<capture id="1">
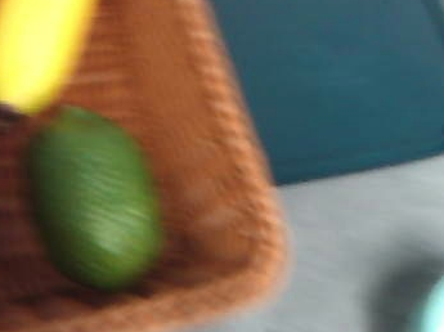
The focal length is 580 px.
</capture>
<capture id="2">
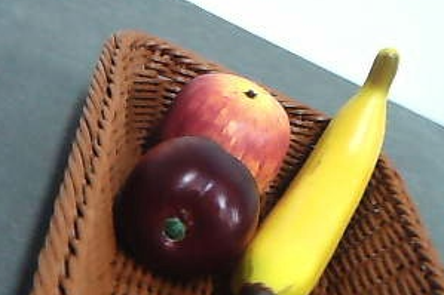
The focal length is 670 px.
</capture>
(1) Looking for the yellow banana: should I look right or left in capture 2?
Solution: right
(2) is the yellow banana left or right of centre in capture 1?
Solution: left
